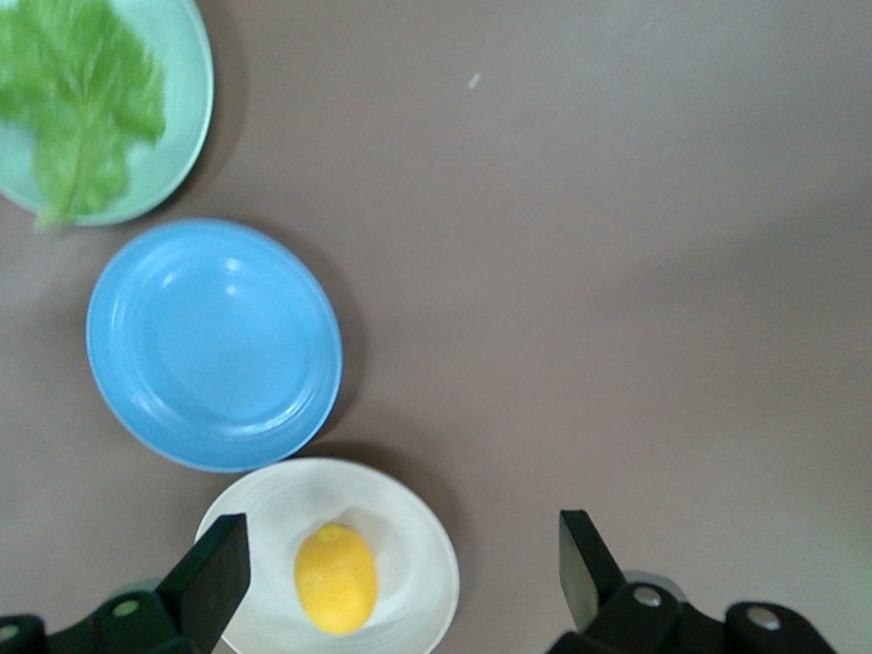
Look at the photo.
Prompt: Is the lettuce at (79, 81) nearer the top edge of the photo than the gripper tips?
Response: Yes.

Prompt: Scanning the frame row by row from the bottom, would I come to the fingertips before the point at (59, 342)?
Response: Yes.

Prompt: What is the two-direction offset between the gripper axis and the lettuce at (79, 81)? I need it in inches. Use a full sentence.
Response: It's 9.1 inches left and 8.0 inches up in the gripper's frame.

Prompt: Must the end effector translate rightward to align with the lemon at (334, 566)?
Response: no

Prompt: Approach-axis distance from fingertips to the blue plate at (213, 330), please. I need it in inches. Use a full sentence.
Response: The fingertips would draw even with the blue plate at (213, 330) after a forward move of 10.0 inches.

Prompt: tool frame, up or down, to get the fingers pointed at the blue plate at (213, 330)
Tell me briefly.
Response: Go up.

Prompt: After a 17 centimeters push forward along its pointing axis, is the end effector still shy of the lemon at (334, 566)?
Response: yes

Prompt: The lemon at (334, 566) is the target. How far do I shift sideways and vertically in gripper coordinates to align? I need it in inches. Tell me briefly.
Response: Move 2.7 inches left and 5.9 inches down.

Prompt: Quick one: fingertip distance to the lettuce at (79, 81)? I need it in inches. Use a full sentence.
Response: The separation between the fingertips and the lettuce at (79, 81) measures 14.8 inches.

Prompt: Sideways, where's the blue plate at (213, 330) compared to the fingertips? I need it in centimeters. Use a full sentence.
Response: Laterally, the blue plate at (213, 330) lies away from the gripper tips by 16.3 centimeters left.

